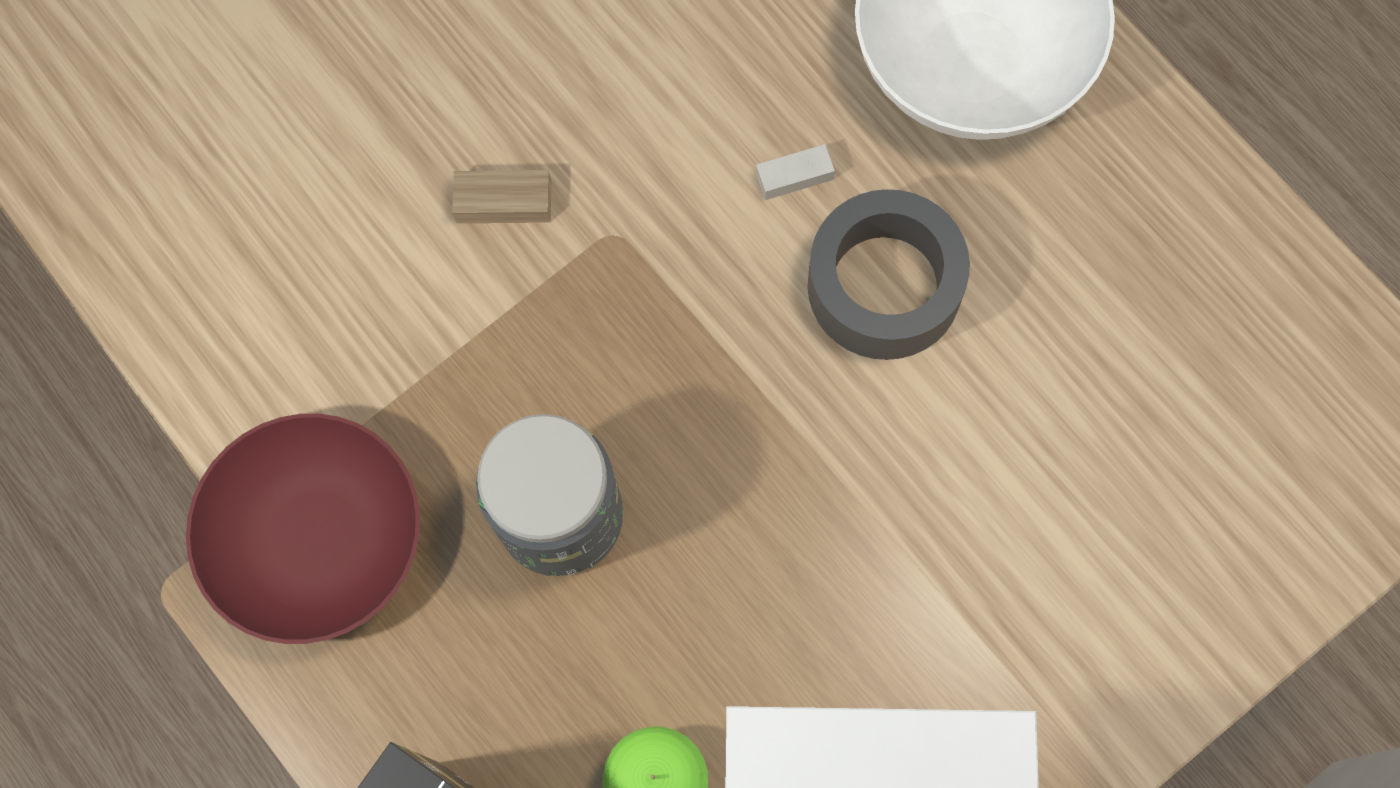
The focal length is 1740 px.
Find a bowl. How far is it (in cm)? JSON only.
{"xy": [302, 528], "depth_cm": 122.7}
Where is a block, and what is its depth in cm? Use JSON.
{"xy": [795, 172], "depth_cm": 127.8}
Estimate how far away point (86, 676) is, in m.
2.128
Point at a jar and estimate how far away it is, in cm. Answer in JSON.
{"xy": [550, 494], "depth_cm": 110.7}
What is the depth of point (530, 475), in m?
1.110
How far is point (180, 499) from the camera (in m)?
2.186
